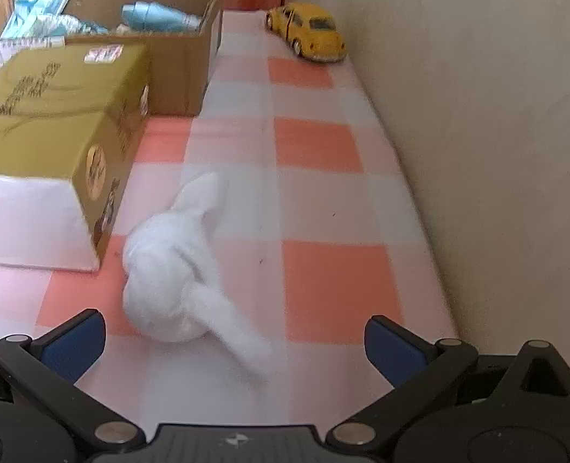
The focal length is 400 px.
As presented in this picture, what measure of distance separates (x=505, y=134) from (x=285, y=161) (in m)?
0.131

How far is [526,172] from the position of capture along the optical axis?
14.8 centimetres

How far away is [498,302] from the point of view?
161 millimetres

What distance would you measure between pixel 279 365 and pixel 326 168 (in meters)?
0.131

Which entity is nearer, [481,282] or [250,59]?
[481,282]

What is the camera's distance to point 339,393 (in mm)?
152

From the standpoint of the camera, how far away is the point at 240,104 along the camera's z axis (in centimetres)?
28.5

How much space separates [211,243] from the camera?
19.5 centimetres

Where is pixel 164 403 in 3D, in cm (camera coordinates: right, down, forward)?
(-4.4, 6.6, 13.8)

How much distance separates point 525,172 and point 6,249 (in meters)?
0.235

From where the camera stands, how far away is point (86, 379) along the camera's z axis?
0.138 m

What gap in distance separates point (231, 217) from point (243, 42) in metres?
0.245

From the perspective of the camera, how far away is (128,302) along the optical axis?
13.2 centimetres

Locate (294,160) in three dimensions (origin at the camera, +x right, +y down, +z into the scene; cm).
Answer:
(0.6, -4.4, 24.7)

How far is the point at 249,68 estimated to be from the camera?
331mm

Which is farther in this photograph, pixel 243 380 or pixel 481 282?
pixel 481 282

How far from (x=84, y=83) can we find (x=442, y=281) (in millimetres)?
215

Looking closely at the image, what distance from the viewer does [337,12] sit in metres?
0.417

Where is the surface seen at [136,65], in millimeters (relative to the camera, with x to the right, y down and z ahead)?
(-81, -93, 202)

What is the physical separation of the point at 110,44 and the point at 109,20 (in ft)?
0.498

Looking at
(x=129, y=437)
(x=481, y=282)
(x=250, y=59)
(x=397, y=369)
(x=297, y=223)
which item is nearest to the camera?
(x=129, y=437)

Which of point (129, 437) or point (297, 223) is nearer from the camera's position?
point (129, 437)

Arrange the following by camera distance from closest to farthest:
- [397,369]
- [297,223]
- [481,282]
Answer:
[397,369], [481,282], [297,223]
